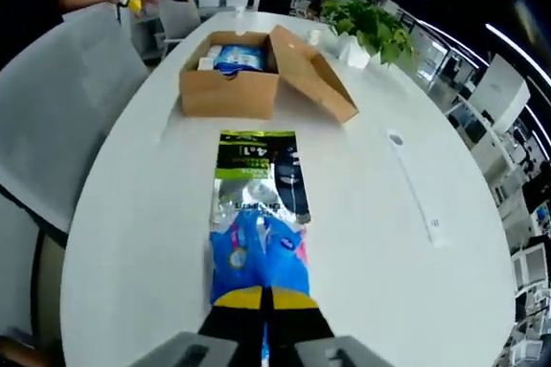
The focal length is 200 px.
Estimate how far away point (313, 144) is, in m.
0.321
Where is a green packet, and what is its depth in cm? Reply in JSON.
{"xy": [259, 172], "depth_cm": 26.5}
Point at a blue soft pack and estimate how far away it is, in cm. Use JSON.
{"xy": [235, 57], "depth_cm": 39.9}
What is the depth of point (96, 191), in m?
0.212
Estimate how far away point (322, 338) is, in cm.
6.1
